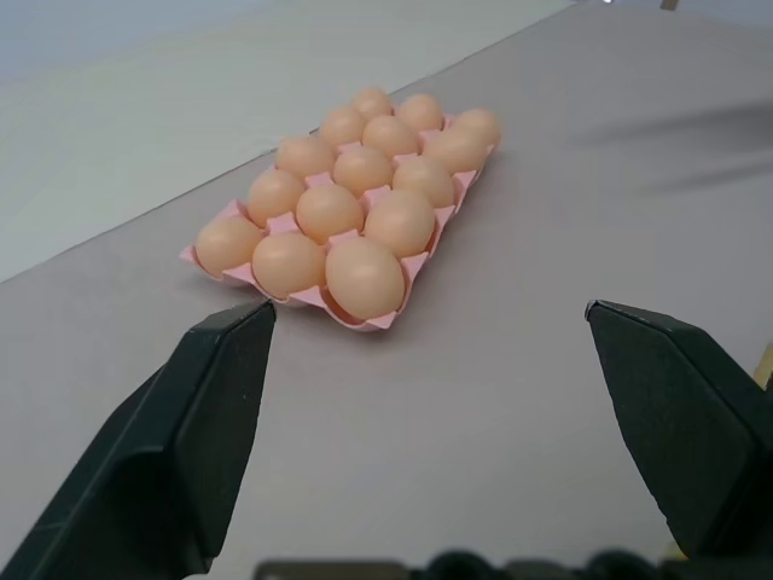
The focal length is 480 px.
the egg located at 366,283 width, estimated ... 3.9 centimetres
